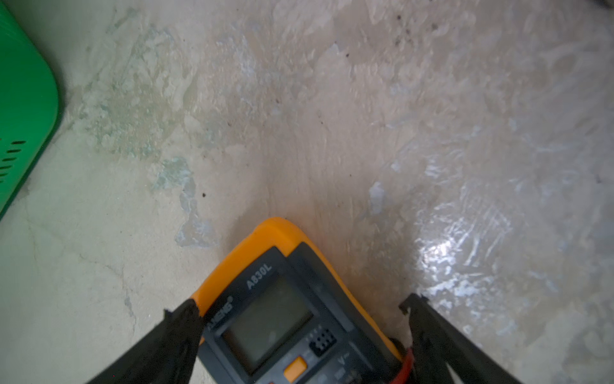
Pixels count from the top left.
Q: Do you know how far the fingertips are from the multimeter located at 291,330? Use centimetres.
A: roughly 0.8 cm
